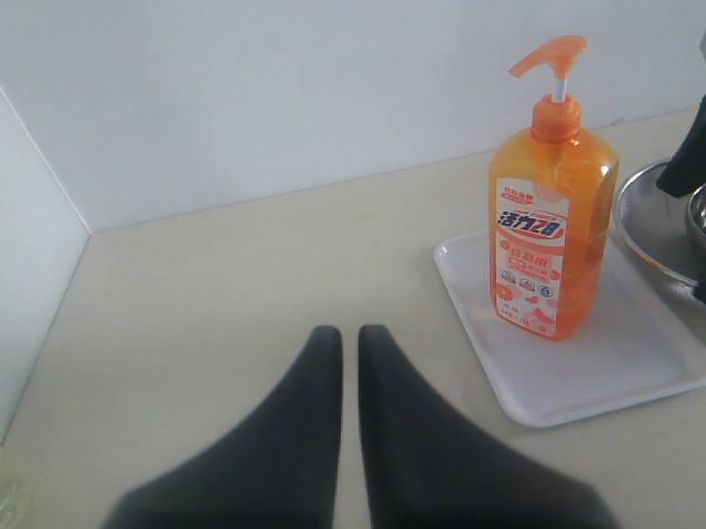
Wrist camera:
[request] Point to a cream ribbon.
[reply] The camera can't see the cream ribbon from here.
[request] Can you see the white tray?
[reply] Yes
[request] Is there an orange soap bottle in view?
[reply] Yes
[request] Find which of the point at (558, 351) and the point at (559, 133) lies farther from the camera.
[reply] The point at (558, 351)
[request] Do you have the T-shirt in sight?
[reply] No
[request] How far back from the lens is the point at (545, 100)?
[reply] 41.8 cm
